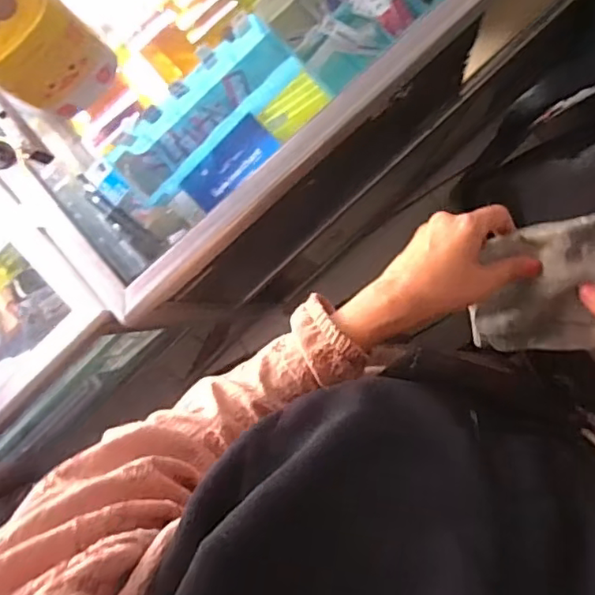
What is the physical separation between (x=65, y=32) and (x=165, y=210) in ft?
1.071

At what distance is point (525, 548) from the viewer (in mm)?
260

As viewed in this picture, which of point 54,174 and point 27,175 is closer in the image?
point 27,175

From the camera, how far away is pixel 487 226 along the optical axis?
443 millimetres

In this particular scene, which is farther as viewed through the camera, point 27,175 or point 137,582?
point 27,175

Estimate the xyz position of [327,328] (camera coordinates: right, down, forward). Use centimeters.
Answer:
(2.3, 2.0, 42.2)

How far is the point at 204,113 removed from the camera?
749 mm

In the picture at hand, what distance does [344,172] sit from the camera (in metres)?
1.085

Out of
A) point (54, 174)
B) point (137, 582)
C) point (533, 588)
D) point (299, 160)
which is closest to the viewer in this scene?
point (137, 582)

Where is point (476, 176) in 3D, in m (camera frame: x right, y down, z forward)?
(0.326, -0.225, 1.000)

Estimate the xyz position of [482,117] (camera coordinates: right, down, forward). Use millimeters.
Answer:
(430, -424, 1262)

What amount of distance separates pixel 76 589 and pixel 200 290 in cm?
81.3

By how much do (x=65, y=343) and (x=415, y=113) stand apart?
2.573ft

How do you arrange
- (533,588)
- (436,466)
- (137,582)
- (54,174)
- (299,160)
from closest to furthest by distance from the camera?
(137,582), (533,588), (436,466), (299,160), (54,174)

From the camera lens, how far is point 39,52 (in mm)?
520

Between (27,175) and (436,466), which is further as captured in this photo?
(27,175)

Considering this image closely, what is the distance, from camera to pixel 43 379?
0.627m

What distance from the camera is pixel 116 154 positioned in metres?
0.740

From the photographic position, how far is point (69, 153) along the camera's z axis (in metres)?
1.000

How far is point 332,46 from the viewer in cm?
68.6

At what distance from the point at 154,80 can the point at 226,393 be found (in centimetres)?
69.7

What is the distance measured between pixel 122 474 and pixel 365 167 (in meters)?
0.908

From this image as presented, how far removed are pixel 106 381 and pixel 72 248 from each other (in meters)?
0.405
